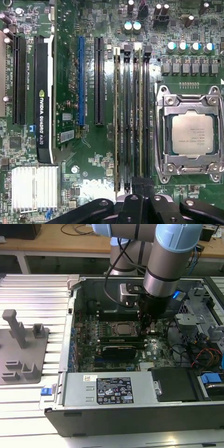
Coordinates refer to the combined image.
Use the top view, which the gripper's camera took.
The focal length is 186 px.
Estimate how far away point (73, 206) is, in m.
0.187
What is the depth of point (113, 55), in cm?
17.8
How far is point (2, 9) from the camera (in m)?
0.192
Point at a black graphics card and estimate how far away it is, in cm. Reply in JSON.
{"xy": [45, 93], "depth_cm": 12.3}
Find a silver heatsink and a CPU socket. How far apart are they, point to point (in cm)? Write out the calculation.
Silver heatsink: pixel (33, 187), depth ≈ 17.9 cm
CPU socket: pixel (192, 135), depth ≈ 18.9 cm
Gap across the image ≈ 16.5 cm
Depth gap = 18.9 - 17.9 = 1.0 cm
Total distance = sqrt(gap across the image^2 + depth gap^2) = sqrt(16.5^2 + 1.0^2) = 16.5 cm
